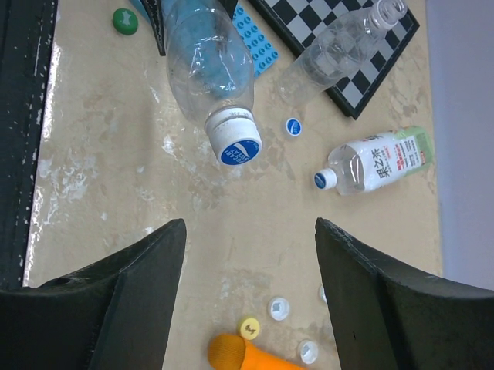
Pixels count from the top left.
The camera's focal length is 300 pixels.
So that the arms' paths don't cross, which object should the left-hand arm in the image handle, the green cap located at column 126, row 22 or the bottle located at column 366, row 165?
1: the bottle
2: the green cap
2
What sign is the bottle located at column 366, row 165's horizontal offset from centre if rightward counts as positive, negative or positive?
1: positive
2: negative
1
Suppose the green cap located at column 126, row 22 gets flicked horizontally so it leaves the picture as soon as possible. Does it go left or right?
1: right
2: left
2
